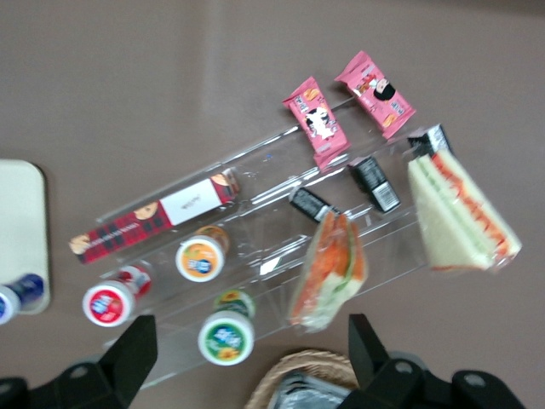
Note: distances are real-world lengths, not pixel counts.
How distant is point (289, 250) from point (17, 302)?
0.434 metres

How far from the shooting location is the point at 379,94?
47.4 centimetres

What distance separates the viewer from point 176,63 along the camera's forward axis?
0.530 metres

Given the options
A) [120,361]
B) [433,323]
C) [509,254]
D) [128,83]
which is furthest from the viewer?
[433,323]

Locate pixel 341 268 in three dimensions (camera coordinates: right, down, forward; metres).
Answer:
(0.064, 0.063, 0.321)

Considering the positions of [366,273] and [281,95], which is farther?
[281,95]

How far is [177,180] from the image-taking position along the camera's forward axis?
0.554 metres

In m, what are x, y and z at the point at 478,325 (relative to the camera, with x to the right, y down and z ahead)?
(0.366, 0.218, 0.589)

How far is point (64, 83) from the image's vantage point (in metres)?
0.534

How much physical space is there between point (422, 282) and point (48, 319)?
0.674 meters

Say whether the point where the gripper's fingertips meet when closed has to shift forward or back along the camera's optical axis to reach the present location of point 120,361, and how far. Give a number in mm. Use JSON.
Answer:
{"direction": "back", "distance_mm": 48}

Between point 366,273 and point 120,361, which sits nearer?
point 120,361

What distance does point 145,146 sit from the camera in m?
0.547

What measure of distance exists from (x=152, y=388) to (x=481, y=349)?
61.0cm

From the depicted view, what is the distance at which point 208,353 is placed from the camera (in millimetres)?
344

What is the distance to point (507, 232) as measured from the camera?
32.0cm

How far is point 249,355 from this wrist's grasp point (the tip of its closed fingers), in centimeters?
49.3

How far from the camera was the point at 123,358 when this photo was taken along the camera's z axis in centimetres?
10.8

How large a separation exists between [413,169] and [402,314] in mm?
315

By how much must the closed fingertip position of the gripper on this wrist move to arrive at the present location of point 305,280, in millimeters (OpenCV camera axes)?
(41, 28, 196)

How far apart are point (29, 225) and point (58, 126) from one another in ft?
0.584

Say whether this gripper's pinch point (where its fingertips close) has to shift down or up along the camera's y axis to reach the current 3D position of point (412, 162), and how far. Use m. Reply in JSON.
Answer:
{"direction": "up", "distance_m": 0.105}

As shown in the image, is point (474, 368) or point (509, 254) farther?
point (474, 368)

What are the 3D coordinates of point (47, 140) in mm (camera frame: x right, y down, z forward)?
(-384, -109, 545)

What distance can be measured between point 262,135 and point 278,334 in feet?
1.154

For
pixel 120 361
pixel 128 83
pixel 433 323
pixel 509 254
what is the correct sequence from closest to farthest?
1. pixel 120 361
2. pixel 509 254
3. pixel 128 83
4. pixel 433 323

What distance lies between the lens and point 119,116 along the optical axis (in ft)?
1.773
